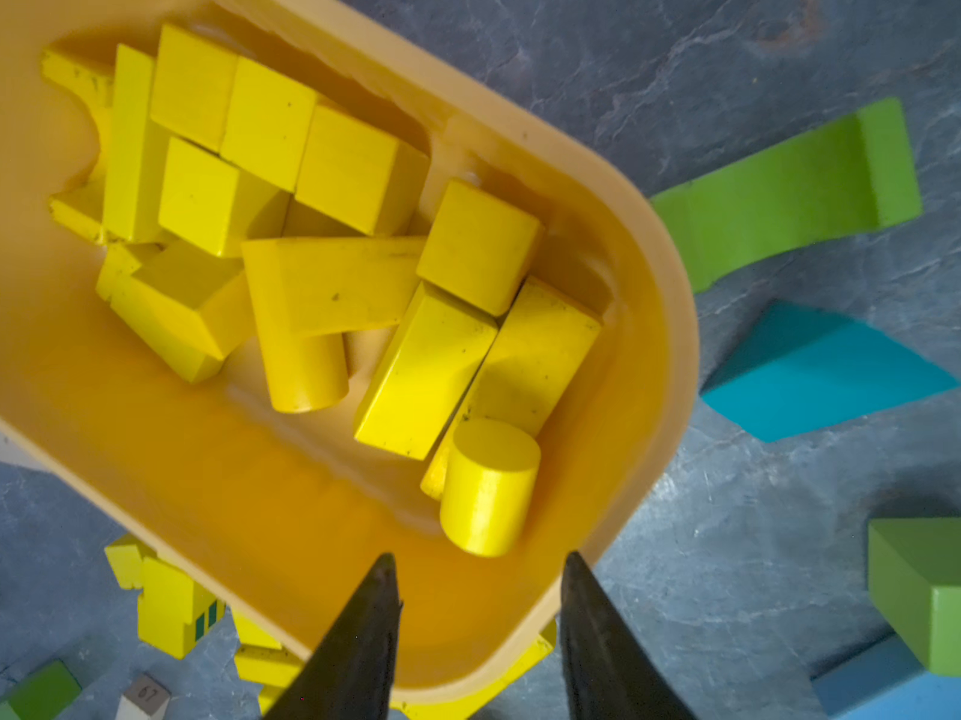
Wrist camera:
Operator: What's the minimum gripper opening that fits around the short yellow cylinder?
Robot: 2.8 centimeters
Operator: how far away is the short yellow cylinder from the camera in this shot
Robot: Looks like 12.4 centimeters.
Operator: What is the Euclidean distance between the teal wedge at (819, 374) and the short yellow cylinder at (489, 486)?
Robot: It's about 9.9 centimeters.
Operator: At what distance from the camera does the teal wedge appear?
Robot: 11.4 centimeters, roughly.
